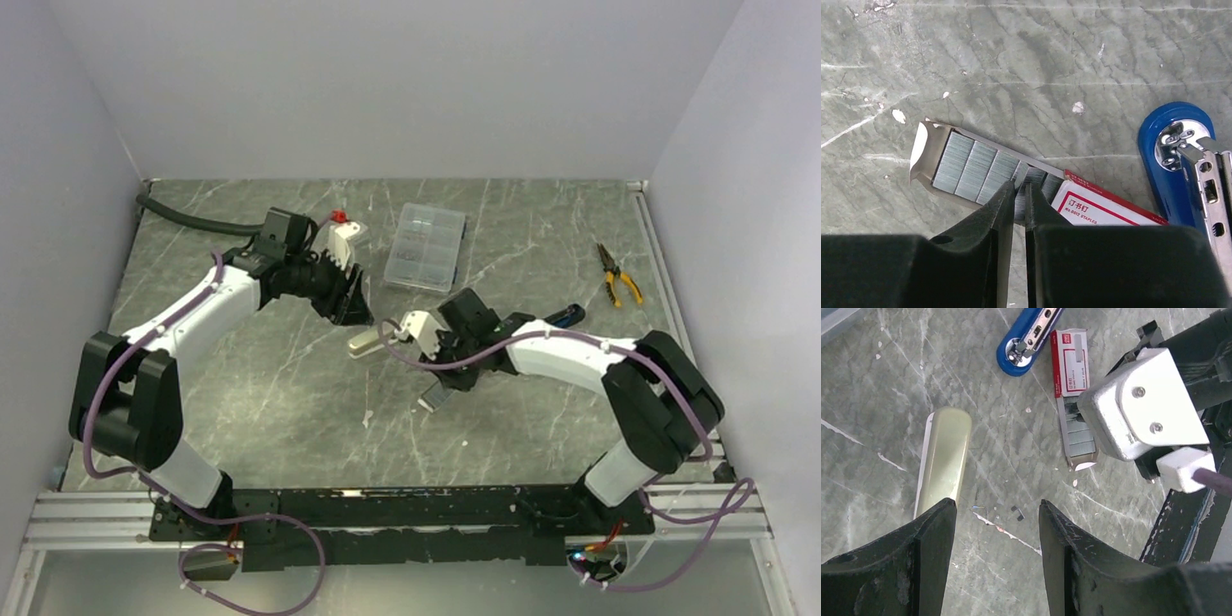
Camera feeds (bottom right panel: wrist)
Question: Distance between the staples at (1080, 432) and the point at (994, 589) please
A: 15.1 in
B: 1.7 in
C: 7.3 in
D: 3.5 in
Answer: C

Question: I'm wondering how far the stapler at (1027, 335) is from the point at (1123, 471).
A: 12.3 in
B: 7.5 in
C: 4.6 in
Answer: B

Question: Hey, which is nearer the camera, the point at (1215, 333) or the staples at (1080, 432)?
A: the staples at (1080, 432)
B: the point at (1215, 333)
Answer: B

